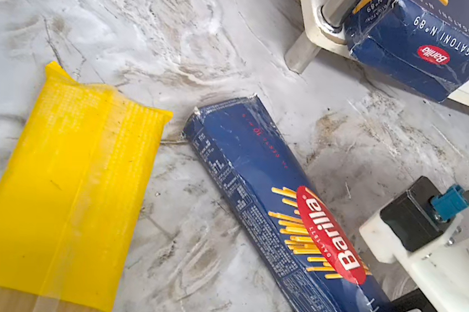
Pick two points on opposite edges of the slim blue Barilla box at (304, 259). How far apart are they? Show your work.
Real size ~ 6.4 cm
Opposite edges: (275, 278), (345, 234)
Size in pixels = sqrt((345 - 275)**2 + (278 - 234)**2) = 83 px
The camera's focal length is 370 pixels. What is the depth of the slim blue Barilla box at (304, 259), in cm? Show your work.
Distance = focal length * real size / size in pixels = 370 * 6.4 / 83 = 28.5 cm
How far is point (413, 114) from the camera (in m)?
0.50
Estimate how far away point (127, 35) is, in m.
0.32
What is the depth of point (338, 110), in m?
0.42
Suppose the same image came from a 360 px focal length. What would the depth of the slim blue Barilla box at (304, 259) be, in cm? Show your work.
Distance = focal length * real size / size in pixels = 360 * 6.4 / 83 = 27.8 cm
